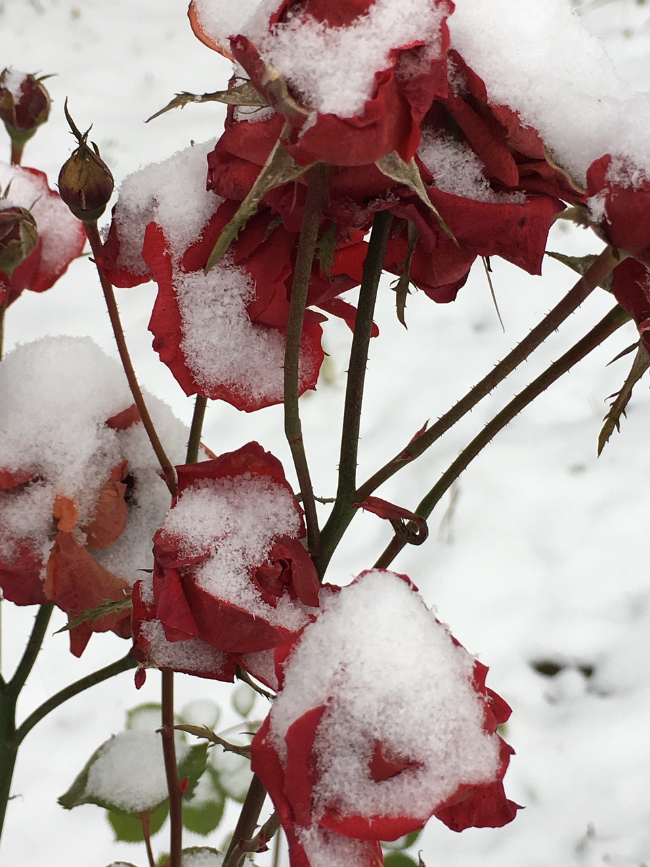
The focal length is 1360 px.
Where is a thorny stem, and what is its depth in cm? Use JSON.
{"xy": [294, 344], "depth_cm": 40.1}
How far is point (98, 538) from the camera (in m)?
0.530
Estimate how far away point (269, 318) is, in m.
0.444
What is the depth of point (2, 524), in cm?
51.4
